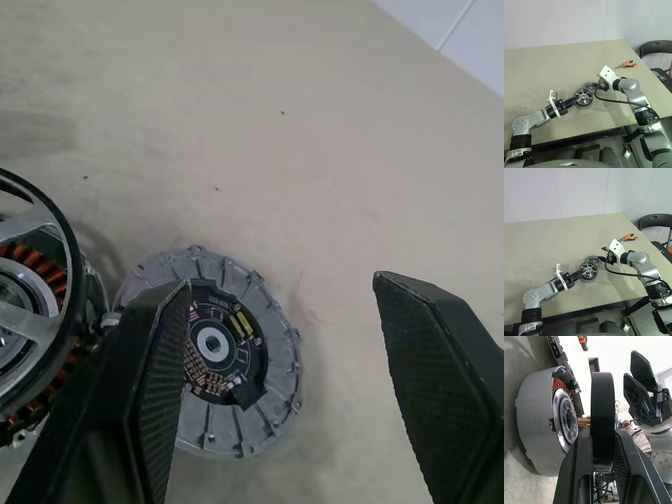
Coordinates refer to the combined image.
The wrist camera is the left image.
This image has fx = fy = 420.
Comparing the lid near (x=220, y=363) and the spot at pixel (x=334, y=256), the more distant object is the spot at pixel (x=334, y=256).
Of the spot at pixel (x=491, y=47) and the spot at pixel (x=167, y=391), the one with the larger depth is the spot at pixel (x=491, y=47).
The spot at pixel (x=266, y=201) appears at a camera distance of 0.264 metres.
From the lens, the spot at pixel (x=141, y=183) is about 0.239 metres away.
